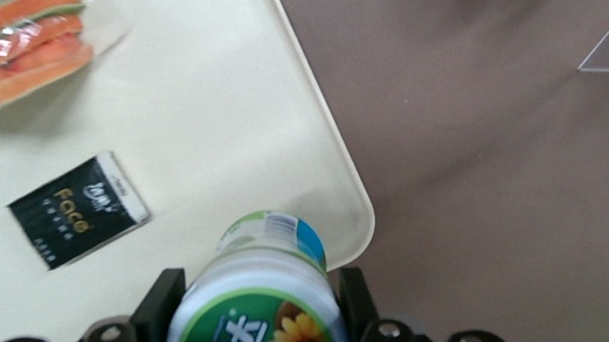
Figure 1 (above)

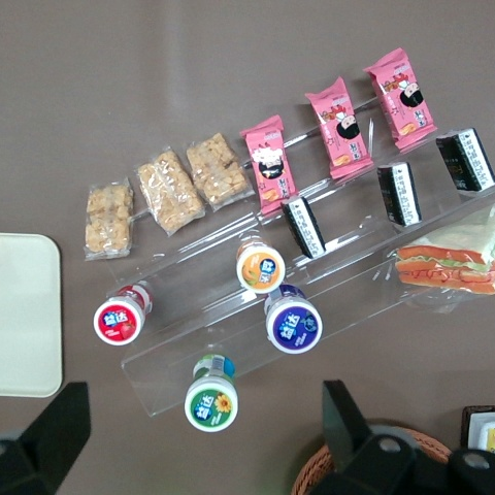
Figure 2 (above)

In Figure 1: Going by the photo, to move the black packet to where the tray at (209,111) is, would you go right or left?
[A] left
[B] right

B

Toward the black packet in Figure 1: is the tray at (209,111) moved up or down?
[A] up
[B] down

B

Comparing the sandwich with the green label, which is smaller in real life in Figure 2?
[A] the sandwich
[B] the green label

B

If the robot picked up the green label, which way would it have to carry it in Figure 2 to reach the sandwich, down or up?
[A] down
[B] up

B

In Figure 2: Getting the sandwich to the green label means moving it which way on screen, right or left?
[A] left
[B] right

A

